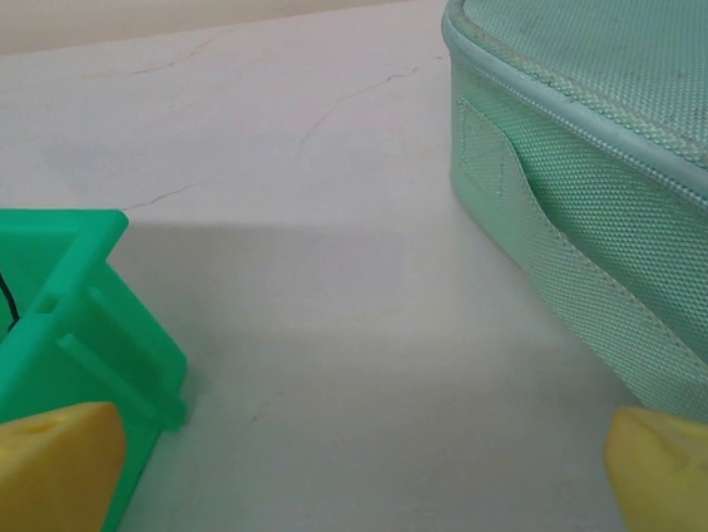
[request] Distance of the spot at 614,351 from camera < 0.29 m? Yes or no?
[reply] yes
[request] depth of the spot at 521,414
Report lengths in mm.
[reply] 167 mm
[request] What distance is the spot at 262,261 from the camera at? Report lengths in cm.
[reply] 23.3 cm
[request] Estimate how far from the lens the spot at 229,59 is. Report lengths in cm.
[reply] 37.5 cm
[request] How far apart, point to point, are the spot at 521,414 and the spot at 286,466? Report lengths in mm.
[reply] 82 mm
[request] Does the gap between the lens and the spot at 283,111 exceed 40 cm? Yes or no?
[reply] no
